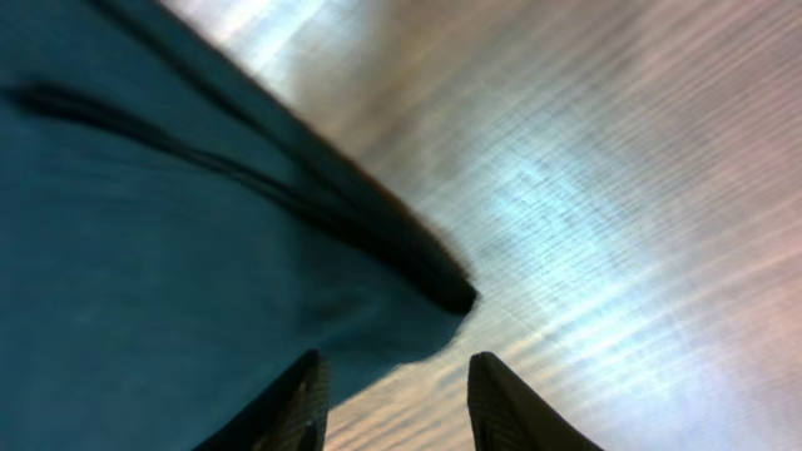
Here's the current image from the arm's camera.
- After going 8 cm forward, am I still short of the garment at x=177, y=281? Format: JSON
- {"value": false}
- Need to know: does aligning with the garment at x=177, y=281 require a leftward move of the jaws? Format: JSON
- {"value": true}
